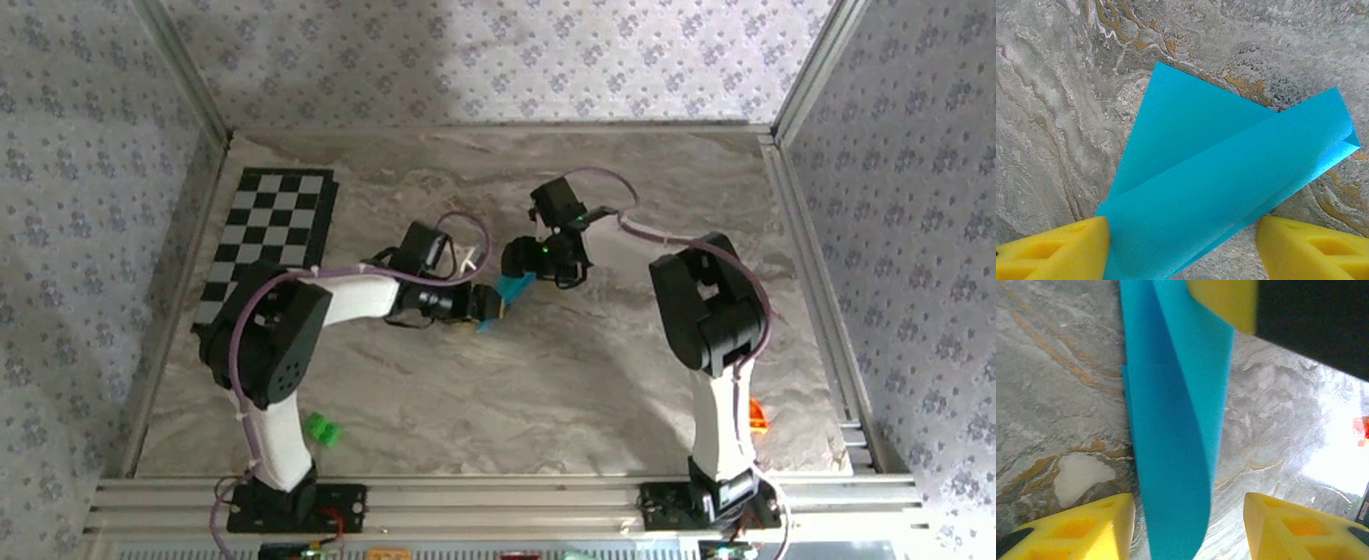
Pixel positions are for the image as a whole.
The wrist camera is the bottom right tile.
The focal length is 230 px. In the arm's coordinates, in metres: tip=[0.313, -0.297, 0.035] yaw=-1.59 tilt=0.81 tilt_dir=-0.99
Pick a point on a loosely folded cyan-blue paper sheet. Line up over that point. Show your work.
Loosely folded cyan-blue paper sheet: pixel (1170, 426)
Where the gripper would land: (1183, 504)
Error right in the picture ≈ -0.006 m
Error up in the picture ≈ 0.033 m
Picture right, in the arm's axes = (cos(yaw), sin(yaw)) = (cos(-1.59), sin(-1.59)) = (-0.019, -1.000)
Picture up, in the arm's axes = (-sin(yaw), cos(yaw)) = (1.000, -0.019)
Move = error right × picture right + error up × picture up = -0.006 × (-0.019, -1.000) + 0.033 × (1.000, -0.019) = (0.033, 0.005) m
Goal = tip + move = (0.313, -0.297) + (0.033, 0.005) = (0.346, -0.292) m
Length of the move = √(0.033² + 0.005²) = 0.033 m
Lined up to begin with (within 0.02 m)? 0.033 ≥ 0.02, so no
